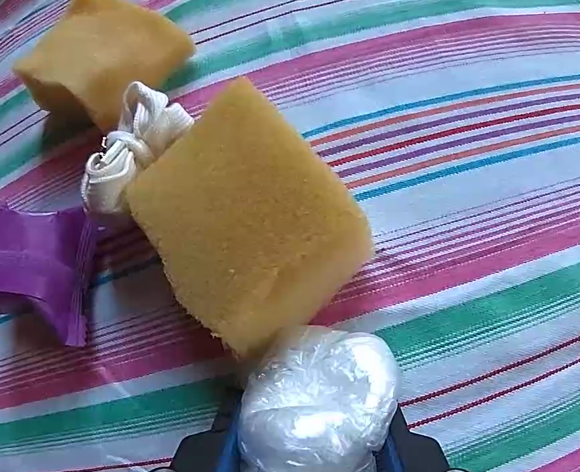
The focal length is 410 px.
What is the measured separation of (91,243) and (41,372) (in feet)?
0.20

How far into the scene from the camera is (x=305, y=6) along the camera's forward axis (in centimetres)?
17.7

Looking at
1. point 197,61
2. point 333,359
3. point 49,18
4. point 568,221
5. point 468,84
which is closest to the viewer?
point 333,359

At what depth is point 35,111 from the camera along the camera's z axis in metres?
0.19

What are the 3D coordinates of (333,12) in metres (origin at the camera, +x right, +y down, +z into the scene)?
(0.019, -0.106, 0.173)

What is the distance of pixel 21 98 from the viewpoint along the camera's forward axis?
20.0cm

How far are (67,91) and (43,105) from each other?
36mm

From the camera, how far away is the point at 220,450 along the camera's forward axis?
0.08 m

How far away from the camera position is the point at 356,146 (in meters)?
0.15

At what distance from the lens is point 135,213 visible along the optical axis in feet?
0.38

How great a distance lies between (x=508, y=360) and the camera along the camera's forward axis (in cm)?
11.9

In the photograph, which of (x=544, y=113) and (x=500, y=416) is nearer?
(x=500, y=416)

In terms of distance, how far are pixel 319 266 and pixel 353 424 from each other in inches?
1.60

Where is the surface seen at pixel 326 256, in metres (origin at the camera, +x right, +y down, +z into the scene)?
(0.009, 0.005, 0.105)

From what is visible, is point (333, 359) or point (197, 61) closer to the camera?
point (333, 359)

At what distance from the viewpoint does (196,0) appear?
191 millimetres

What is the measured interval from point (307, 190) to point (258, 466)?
7.1 cm

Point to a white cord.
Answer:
(131, 146)
